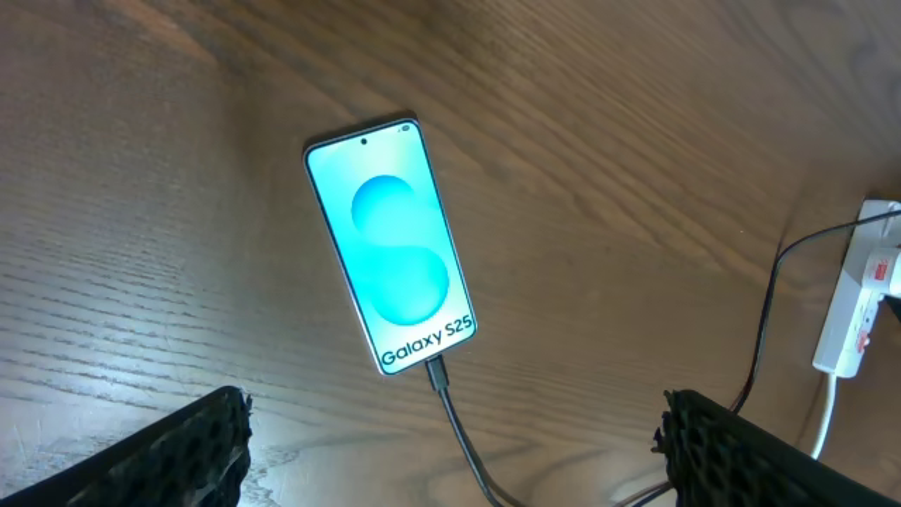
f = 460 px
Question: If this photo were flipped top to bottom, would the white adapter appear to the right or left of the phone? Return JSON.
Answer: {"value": "right"}

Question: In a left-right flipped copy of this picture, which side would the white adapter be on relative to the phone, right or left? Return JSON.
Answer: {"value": "left"}

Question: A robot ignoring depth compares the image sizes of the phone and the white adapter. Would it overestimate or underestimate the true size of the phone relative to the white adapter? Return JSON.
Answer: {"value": "overestimate"}

